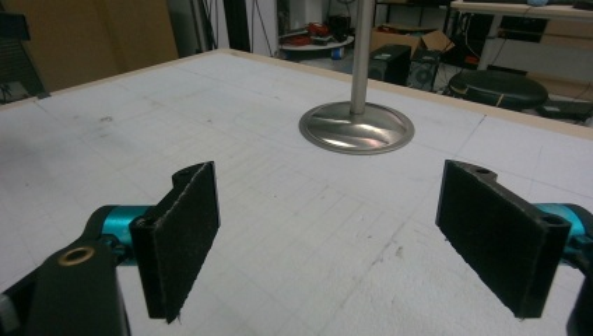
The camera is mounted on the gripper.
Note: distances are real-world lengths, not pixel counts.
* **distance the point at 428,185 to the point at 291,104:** 24.6 cm.
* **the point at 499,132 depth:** 37.6 cm.
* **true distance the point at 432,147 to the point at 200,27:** 222.9 cm.
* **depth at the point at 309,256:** 22.7 cm.
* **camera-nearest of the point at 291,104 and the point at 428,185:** The point at 428,185.
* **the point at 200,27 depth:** 216.6 cm.
